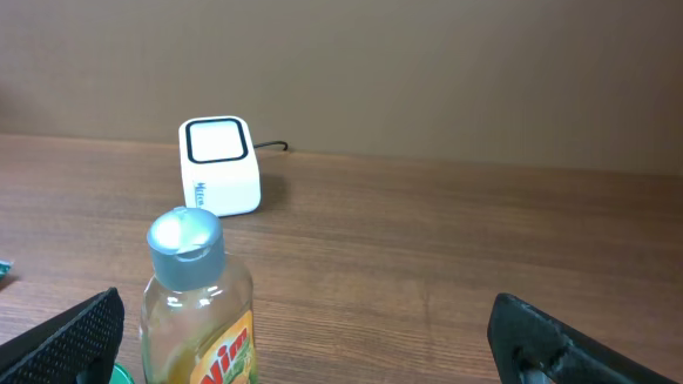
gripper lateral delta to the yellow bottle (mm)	left 47
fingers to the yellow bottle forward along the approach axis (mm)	50
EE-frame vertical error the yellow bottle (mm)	down 52
